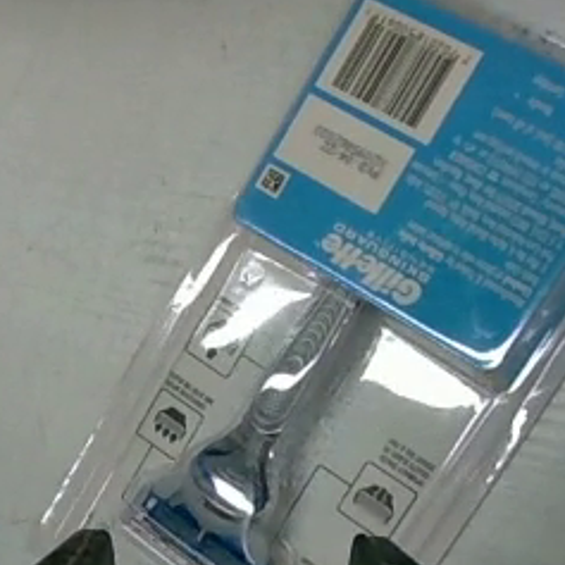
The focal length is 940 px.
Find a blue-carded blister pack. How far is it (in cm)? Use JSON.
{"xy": [466, 184], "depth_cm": 22.1}
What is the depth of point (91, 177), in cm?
28.4
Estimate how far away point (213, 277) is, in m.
0.27
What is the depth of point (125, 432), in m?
0.28
